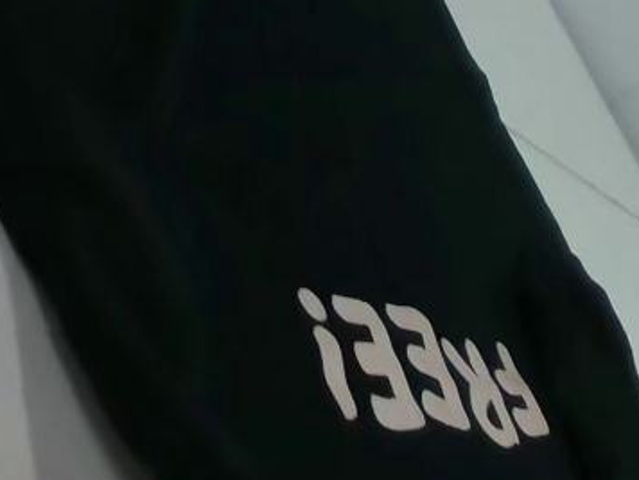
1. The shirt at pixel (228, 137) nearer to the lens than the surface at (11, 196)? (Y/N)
N
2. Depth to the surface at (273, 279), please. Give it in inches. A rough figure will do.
The distance from the camera to the surface at (273, 279) is 15 inches.
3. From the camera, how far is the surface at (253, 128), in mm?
The estimated depth of the surface at (253, 128) from the camera is 423 millimeters.
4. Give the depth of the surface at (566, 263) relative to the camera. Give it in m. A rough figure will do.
From the lens, the surface at (566, 263) is about 0.61 meters away.
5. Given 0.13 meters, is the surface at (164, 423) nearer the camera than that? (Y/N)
N
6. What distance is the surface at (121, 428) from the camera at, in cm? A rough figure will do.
From the viewpoint of this photo, the surface at (121, 428) is 27 centimeters away.
